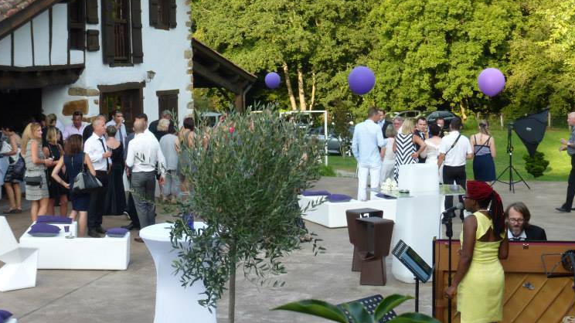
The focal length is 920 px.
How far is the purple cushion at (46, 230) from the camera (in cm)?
1113.3
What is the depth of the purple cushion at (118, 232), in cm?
1104.7
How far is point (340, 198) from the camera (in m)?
14.312
